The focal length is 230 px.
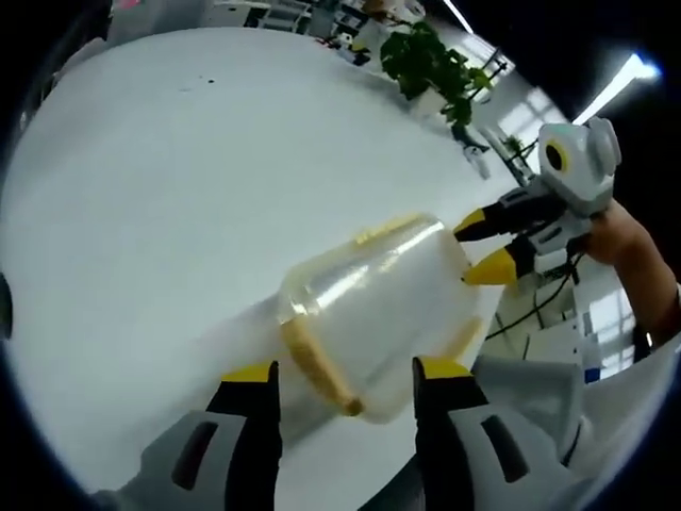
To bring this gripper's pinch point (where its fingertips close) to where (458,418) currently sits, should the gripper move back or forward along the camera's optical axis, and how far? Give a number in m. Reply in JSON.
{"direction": "back", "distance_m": 0.073}

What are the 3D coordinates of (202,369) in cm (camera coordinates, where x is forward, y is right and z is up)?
(12.4, -10.4, -8.2)

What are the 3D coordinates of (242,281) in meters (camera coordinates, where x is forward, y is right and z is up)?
(0.168, -0.084, -0.020)

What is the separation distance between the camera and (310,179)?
0.822 feet

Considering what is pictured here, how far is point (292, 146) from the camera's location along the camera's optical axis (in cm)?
26.1

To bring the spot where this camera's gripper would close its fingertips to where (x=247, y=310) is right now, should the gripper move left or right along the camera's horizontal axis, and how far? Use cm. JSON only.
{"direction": "left", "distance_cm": 7.5}

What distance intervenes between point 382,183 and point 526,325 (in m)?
3.081

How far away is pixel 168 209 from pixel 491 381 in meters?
0.434

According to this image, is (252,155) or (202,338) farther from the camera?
(252,155)

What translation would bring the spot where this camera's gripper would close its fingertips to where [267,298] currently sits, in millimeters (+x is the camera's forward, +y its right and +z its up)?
(49, -61, 16)

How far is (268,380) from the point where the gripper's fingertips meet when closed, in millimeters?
52

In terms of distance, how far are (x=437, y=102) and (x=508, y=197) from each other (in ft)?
1.652

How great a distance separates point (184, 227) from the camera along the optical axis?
0.158 meters

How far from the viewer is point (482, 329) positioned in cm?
30.1

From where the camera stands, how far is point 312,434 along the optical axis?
13.9 cm

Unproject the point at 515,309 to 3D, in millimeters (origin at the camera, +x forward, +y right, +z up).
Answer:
(2065, 1993, -621)

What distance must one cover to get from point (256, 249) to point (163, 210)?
101 mm

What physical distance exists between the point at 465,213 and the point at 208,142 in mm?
476

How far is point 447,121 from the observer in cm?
61.0

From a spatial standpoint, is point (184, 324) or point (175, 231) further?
point (175, 231)

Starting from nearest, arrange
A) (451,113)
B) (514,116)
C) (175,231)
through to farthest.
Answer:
(175,231) < (451,113) < (514,116)

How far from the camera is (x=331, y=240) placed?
22.9cm

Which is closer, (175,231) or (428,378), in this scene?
(428,378)

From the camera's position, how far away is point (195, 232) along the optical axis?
6.38 inches

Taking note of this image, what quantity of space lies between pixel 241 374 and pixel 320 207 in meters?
0.190

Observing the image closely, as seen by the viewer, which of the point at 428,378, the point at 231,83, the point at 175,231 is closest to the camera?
the point at 428,378

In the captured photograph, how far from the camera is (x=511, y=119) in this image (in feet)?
10.149
